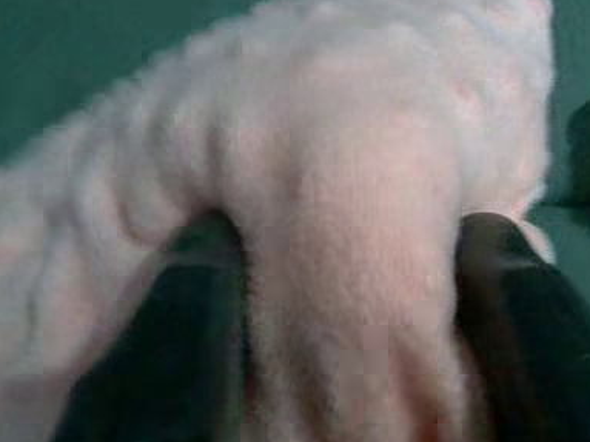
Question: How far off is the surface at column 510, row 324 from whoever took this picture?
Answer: 2.7 in

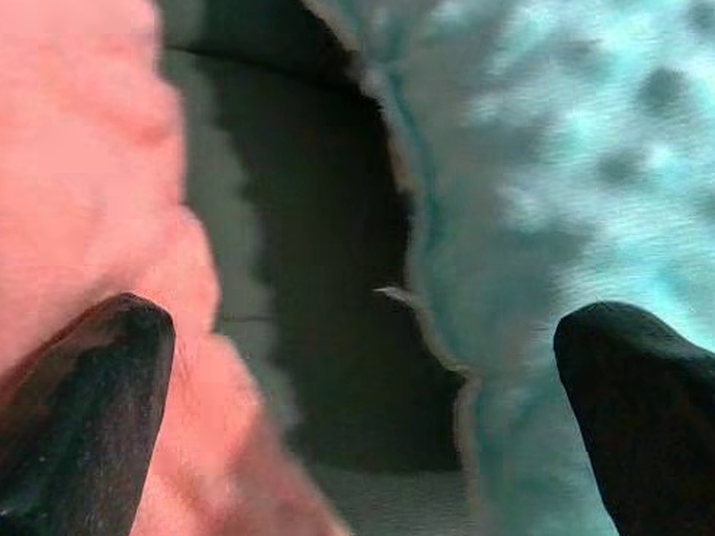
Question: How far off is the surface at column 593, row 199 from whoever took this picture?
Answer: 5.4 in

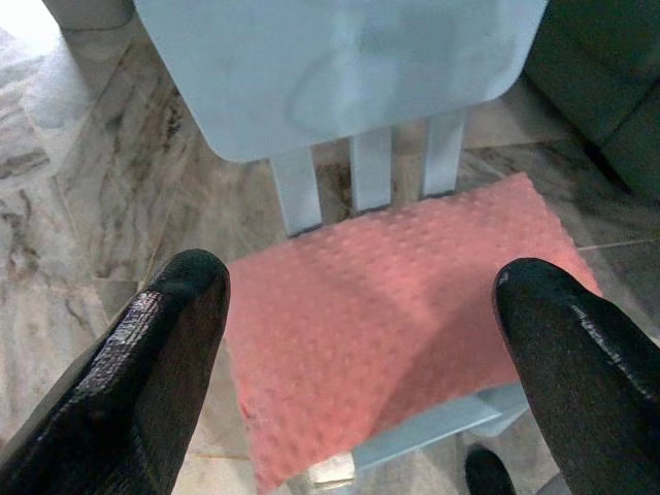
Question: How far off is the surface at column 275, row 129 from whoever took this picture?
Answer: 15.5 in

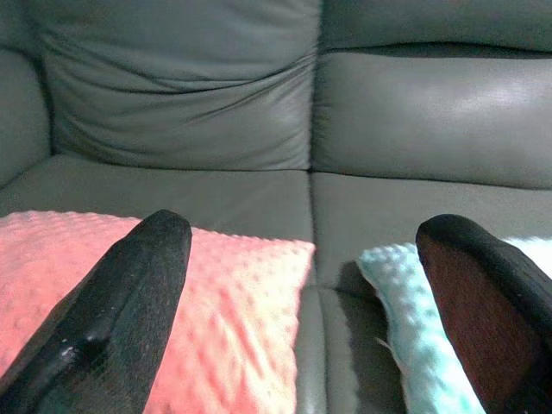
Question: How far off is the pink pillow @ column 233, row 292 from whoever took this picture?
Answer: 13.2 in

